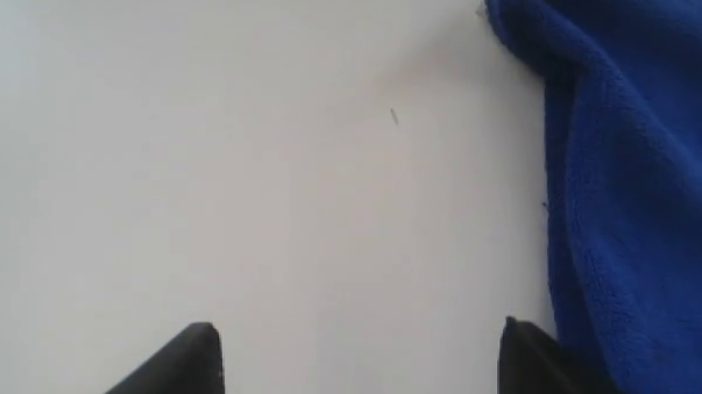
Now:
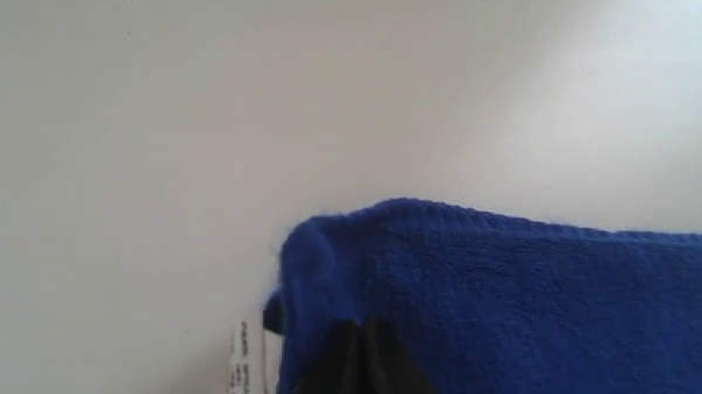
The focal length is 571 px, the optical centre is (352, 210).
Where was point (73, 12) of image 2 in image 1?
out of view
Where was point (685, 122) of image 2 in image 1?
out of view
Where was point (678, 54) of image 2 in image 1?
out of view
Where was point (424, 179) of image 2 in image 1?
out of view
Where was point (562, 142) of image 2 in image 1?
out of view
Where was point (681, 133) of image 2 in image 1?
out of view
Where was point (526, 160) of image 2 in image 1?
out of view
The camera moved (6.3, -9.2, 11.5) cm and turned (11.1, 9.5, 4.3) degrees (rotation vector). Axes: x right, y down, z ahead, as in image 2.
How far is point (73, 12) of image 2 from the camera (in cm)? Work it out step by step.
In image 1: out of view, so can't triangulate
Depth ≈ 17.9 cm
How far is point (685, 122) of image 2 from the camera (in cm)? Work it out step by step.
In image 1: out of view, so can't triangulate
Depth ≈ 21.3 cm
